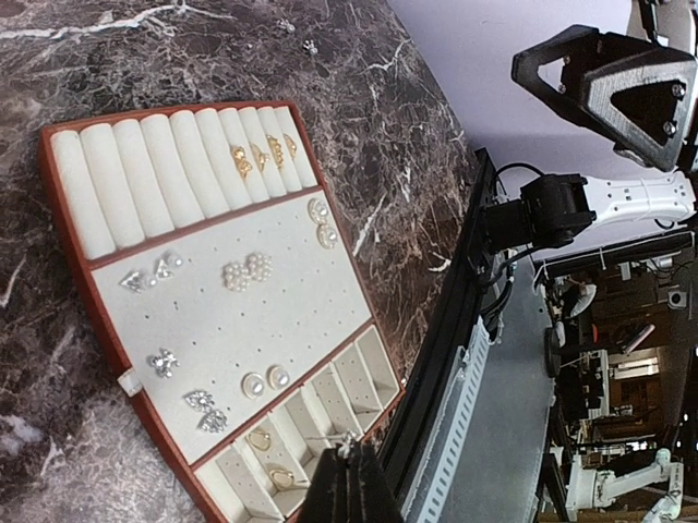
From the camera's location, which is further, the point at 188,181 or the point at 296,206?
the point at 296,206

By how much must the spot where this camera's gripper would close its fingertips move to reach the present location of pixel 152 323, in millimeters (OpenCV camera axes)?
(-77, -30, 42)

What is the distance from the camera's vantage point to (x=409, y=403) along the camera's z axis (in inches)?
11.55

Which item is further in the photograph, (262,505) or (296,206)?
(296,206)

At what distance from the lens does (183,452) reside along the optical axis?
0.13 meters

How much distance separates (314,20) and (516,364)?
533mm

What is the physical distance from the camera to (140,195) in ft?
0.47

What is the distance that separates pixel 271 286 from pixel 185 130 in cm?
8.8

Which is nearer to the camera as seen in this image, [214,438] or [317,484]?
[317,484]

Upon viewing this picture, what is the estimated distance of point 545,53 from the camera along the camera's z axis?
0.16 meters

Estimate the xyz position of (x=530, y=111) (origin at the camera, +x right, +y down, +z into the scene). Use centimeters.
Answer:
(32.5, -25.8, 54.7)

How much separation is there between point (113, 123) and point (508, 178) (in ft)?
2.18

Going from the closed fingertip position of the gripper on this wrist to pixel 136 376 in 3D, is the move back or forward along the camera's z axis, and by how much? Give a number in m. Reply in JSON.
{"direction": "forward", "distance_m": 0.030}

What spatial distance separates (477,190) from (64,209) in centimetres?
52.5

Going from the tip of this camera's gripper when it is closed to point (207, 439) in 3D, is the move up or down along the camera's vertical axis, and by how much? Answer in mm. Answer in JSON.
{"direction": "down", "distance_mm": 21}

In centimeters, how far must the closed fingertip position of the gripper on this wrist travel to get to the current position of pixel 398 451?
20.4

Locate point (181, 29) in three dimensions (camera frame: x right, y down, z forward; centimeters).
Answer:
(-10.1, -14.9, 19.3)

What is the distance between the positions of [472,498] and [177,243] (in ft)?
1.30

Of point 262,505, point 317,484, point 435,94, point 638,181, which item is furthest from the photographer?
point 435,94

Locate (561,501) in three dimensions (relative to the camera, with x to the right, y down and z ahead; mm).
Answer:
(516, 557, 642)

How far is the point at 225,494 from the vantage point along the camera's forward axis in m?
0.14

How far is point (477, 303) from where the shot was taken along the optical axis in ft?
1.44

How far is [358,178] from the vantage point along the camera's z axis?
0.987 feet

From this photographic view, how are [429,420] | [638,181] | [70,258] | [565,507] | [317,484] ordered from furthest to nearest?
[565,507], [638,181], [429,420], [70,258], [317,484]

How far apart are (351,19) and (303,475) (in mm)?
432

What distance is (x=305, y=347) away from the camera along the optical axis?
193 mm

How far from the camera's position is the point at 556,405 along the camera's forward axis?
66.0 cm
